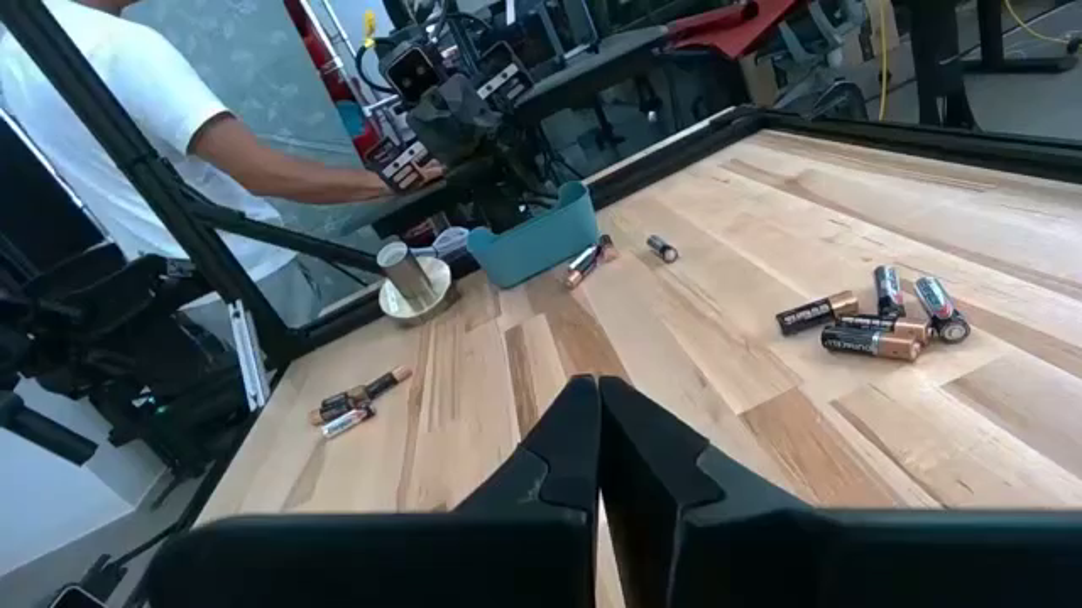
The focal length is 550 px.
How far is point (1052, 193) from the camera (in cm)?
36.2
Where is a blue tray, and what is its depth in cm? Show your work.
Location: (516, 254)
Edges: (479, 264), (593, 208)
Span in the image = sqrt((593 - 479)^2 + (264 - 208)^2) = 127 px
Actual span ≈ 14.1 cm
Depth = focal length * actual span / span in the image = 550 * 14.1 / 127 = 61.1 cm
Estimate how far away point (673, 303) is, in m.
0.454
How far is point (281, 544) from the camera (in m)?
0.034
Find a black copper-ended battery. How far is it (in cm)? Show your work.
Location: (808, 314)
Edges: (780, 325), (856, 300)
Span in the image = sqrt((856 - 780)^2 + (325 - 300)^2) = 80 px
Actual span ≈ 4.8 cm
Depth = focal length * actual span / span in the image = 550 * 4.8 / 80 = 33.0 cm
